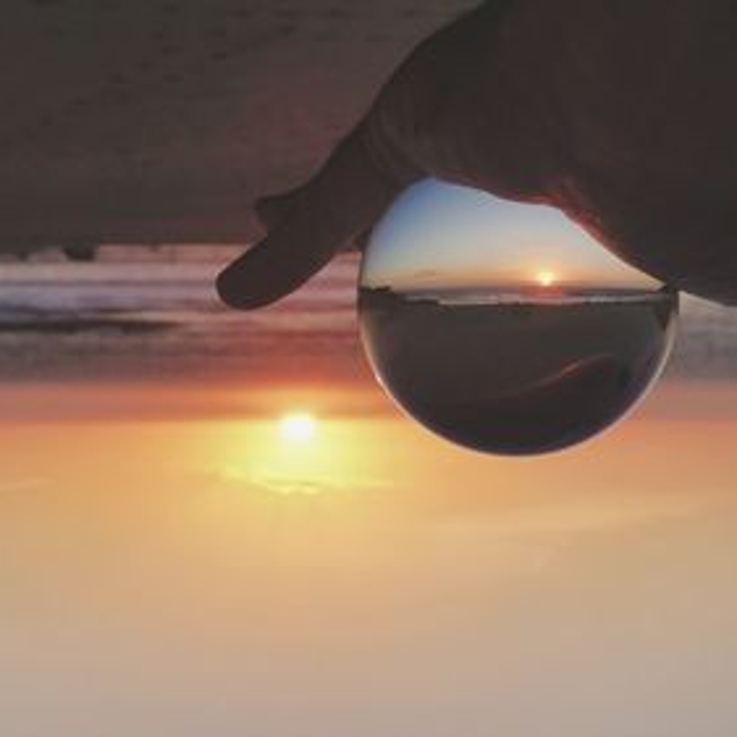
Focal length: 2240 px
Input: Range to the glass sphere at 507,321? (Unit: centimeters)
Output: 54.9
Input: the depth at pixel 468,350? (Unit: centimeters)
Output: 55.3
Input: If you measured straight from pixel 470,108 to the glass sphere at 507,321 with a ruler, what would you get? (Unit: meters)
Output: 0.094
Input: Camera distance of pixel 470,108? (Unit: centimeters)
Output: 46.7
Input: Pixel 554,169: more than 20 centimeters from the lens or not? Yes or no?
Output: Yes.
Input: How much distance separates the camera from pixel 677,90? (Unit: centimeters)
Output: 42.3
